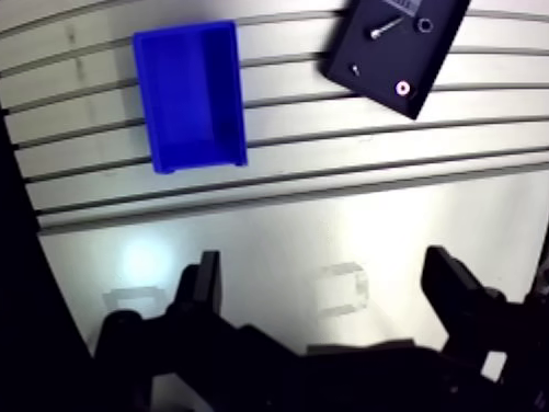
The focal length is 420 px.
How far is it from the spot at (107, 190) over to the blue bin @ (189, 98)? 16 centimetres
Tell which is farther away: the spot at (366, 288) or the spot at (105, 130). The spot at (366, 288)
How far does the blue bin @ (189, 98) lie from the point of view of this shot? 48 centimetres
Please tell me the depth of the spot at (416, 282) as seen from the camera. 63 centimetres
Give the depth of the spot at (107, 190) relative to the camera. 52 centimetres
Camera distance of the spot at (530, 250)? 63 centimetres
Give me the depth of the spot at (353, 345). 67 centimetres
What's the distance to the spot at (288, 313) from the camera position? 63 centimetres
